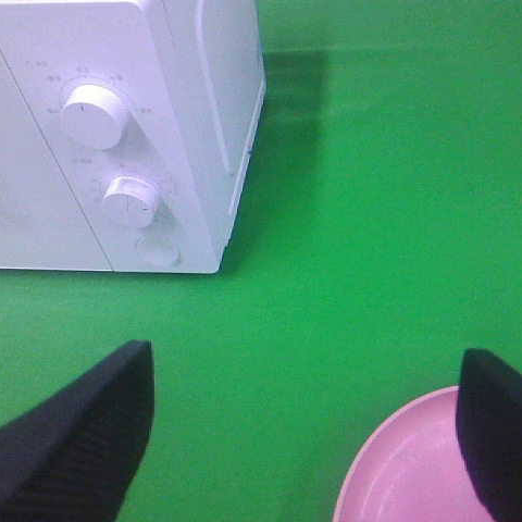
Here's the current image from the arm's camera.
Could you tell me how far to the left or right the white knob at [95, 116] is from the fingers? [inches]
5.0 inches to the left

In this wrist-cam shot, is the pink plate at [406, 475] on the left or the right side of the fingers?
right

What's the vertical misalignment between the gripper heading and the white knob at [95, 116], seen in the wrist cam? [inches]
1.0 inches up

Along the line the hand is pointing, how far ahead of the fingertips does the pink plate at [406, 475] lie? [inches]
6.8 inches

